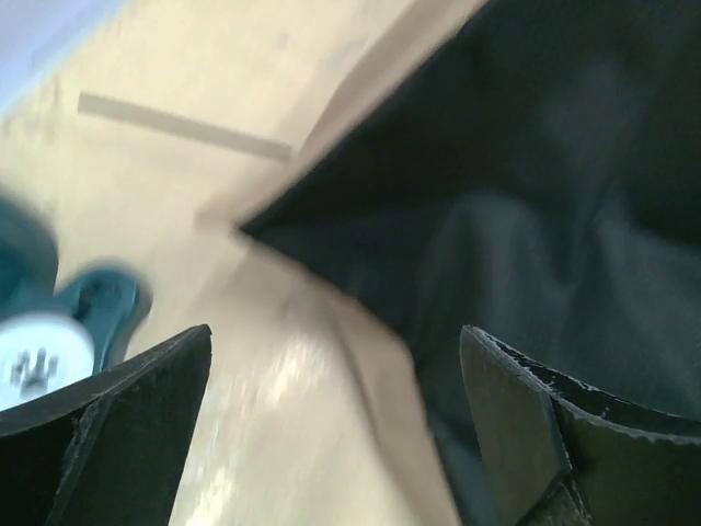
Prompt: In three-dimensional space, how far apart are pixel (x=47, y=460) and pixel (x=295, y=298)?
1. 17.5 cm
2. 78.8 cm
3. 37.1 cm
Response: 3.

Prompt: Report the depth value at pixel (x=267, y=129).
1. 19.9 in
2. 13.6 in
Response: 1.

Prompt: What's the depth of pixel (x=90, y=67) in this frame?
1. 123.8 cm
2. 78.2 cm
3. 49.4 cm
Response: 3.

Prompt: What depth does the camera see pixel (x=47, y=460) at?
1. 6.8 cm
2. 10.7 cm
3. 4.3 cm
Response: 1.

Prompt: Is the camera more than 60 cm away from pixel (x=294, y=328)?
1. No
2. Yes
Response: 1.

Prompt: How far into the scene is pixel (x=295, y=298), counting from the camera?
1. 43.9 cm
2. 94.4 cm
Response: 1.

